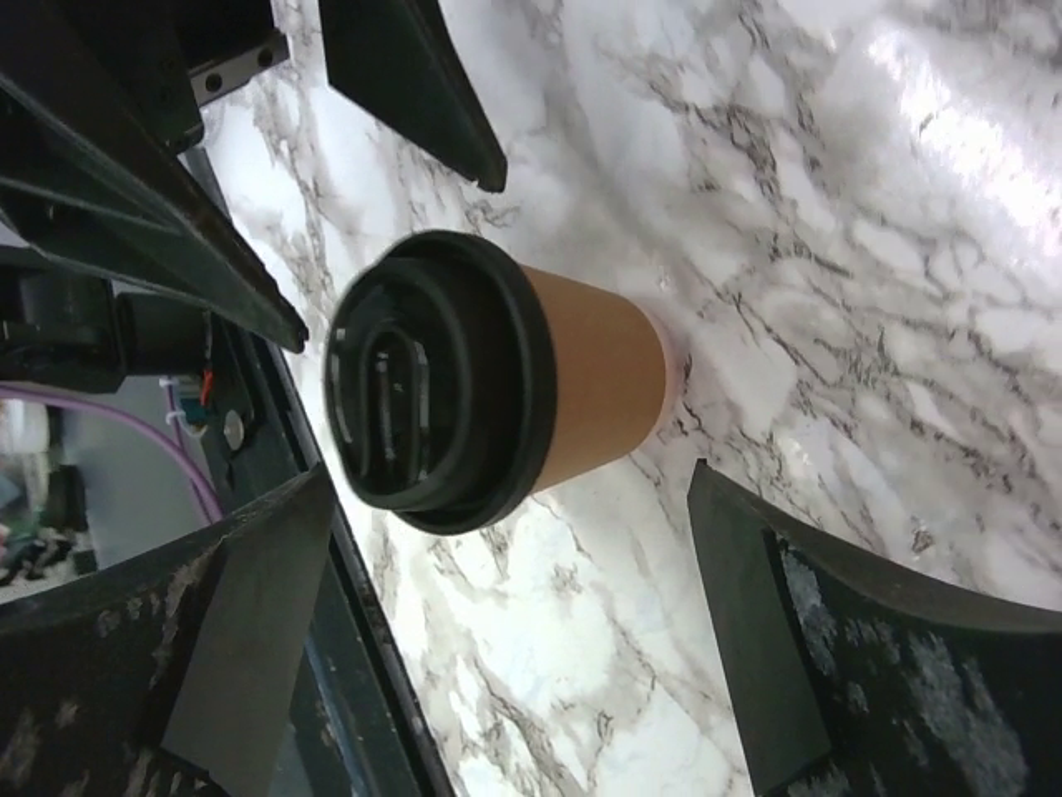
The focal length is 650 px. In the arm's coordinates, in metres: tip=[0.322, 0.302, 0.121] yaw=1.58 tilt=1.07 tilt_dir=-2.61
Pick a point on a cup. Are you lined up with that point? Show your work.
Cup: pixel (488, 377)
Going straight down, the gripper lands at: (724, 453)
Gap right in the picture ≈ -0.011 m
Gap up in the picture ≈ 0.025 m
Picture right, in the arm's axes = (cos(yaw), sin(yaw)) = (cos(1.58), sin(1.58)) = (-0.009, 1.000)
Picture up, in the arm's axes = (-sin(yaw), cos(yaw)) = (-1.000, -0.009)
Move = gap right × picture right + gap up × picture up = -0.011 × (-0.009, 1.000) + 0.025 × (-1.000, -0.009) = (-0.025, -0.011) m
Goal = tip + move = (0.322, 0.302) + (-0.025, -0.011) = (0.297, 0.291) m
Length of the move = √((-0.025)² + (-0.011)²) = 0.027 m
Lined up (within 0.02 m)? 0.027 ≥ 0.02, so no
